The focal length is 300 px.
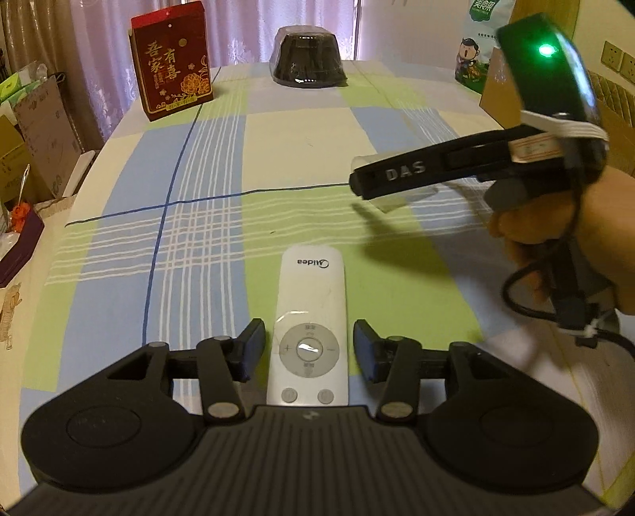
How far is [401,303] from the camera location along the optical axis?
7.33 inches

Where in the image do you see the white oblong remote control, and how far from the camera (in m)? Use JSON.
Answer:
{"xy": [310, 327], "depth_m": 0.153}

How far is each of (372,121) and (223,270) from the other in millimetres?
278

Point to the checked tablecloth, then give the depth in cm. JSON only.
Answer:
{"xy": [206, 238], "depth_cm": 22.0}

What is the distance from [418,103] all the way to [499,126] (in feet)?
0.494

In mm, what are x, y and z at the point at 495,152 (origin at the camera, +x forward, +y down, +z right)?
(115, -48, 88)

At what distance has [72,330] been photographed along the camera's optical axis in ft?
0.522

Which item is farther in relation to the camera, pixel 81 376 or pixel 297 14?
pixel 297 14

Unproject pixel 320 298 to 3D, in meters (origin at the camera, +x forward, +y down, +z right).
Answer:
(0.169, 0.026, 0.006)

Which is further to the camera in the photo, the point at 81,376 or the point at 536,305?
the point at 536,305

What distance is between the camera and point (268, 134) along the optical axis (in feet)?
1.062

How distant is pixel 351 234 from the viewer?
0.741 ft

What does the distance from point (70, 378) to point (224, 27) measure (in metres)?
1.454

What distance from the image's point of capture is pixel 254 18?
3.373 ft

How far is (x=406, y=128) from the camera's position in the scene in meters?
0.350

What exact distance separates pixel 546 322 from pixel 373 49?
1.330 metres

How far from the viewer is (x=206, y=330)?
17.1 cm

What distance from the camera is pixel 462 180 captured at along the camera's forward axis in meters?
0.280

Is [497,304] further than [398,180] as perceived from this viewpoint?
Yes
